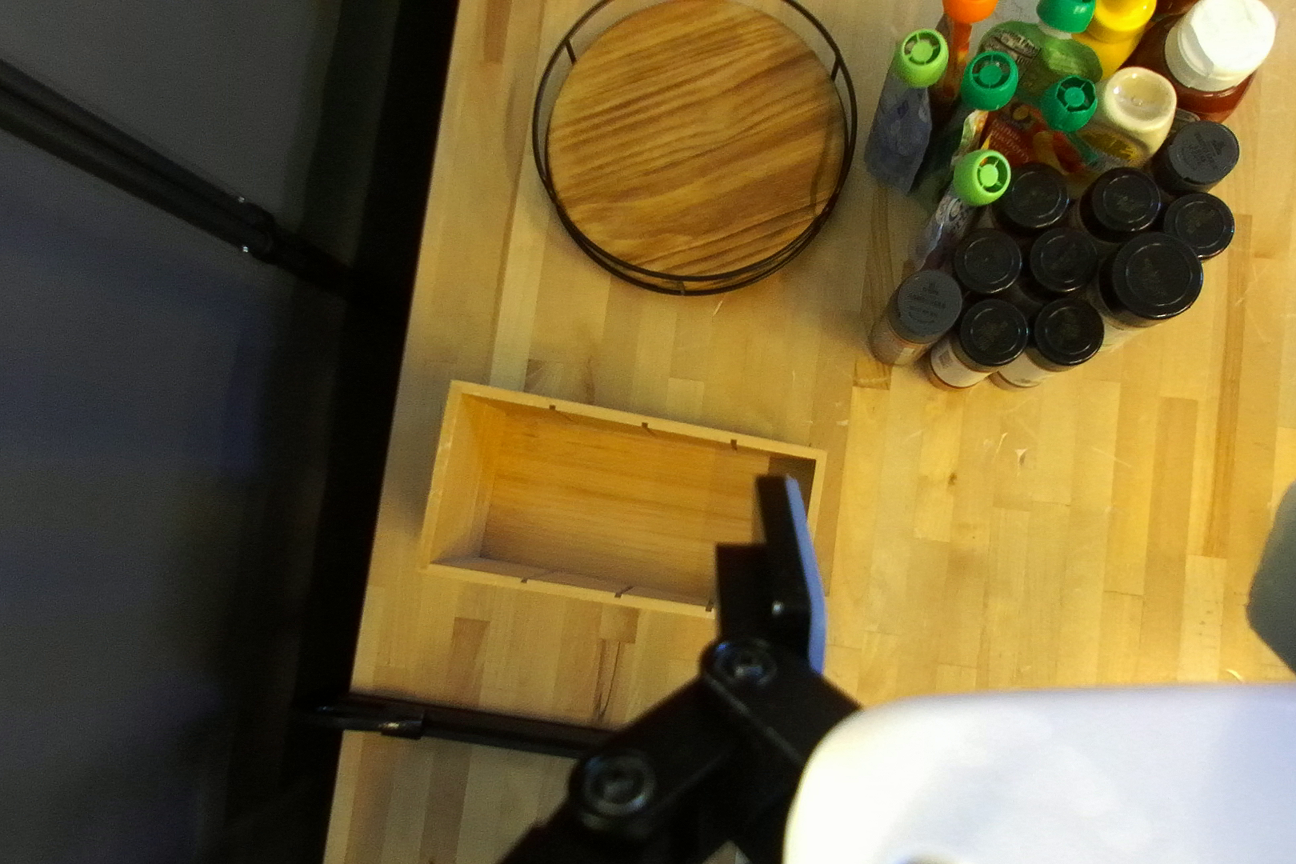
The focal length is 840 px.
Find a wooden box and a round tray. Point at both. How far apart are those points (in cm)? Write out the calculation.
Wooden box: at (591, 496), depth: about 63.9 cm
Round tray: at (693, 118), depth: about 64.2 cm
Gap across the image: about 29.9 cm
Depth gap = 64.2 - 63.9 = 0.3 cm
Total distance = sqrt(gap across the image^2 + depth gap^2) = sqrt(29.9^2 + 0.3^2) = 29.9 cm
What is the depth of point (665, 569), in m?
0.631
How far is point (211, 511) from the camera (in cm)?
68.7
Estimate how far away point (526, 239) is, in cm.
67.0
